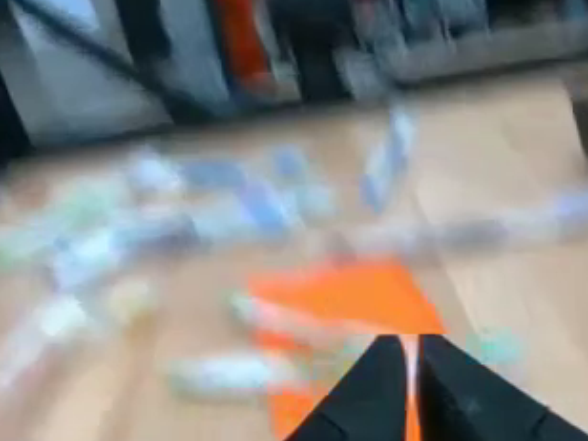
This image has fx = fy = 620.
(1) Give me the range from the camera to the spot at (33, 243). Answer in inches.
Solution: It's roughly 20.6 inches from the lens.
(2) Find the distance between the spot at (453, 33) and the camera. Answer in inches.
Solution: Depth: 88.0 inches.
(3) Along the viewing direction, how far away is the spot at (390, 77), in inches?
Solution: The depth is 27.2 inches.
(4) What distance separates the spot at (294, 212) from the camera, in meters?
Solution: Maybe 0.482 meters.
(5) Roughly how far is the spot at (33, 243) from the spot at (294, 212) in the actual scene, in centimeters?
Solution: It comes to 22.0 centimeters.
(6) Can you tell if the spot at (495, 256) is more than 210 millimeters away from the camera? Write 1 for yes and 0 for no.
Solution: 1
